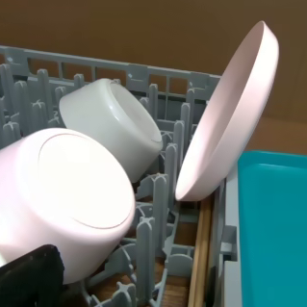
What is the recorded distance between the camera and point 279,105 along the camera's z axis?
0.57 metres

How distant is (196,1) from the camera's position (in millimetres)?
508

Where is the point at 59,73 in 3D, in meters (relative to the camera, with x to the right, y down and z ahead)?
(-0.145, -0.126, 0.529)

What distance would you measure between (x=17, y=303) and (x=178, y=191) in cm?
23.2

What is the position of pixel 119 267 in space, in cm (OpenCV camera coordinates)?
(-2.7, 9.6, 27.4)

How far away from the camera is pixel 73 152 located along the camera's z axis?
245 millimetres

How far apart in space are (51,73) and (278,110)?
405mm

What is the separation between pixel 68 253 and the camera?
0.691 feet

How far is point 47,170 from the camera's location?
0.718ft

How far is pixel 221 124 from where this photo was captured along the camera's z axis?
1.099ft

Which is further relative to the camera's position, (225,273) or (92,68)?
(92,68)

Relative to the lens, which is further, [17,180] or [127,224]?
[127,224]

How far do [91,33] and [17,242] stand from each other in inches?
17.78

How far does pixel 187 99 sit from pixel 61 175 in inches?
11.42

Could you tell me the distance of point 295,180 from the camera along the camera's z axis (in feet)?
1.33

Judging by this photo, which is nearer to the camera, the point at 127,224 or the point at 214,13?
the point at 127,224

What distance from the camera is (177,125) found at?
1.109 feet
